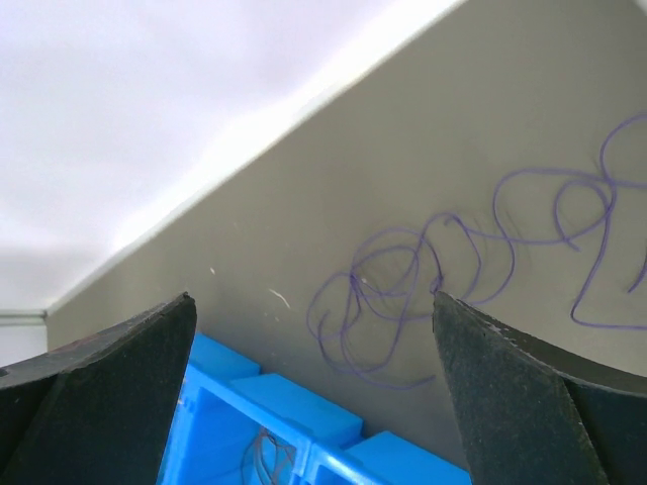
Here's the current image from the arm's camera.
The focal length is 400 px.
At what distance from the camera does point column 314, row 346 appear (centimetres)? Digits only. 45.6
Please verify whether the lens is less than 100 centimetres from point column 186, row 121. Yes
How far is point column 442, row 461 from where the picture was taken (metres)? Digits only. 0.351
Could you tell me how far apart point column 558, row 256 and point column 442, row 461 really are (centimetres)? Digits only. 20.6
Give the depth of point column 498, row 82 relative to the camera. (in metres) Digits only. 0.377
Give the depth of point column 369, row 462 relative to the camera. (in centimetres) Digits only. 31.3
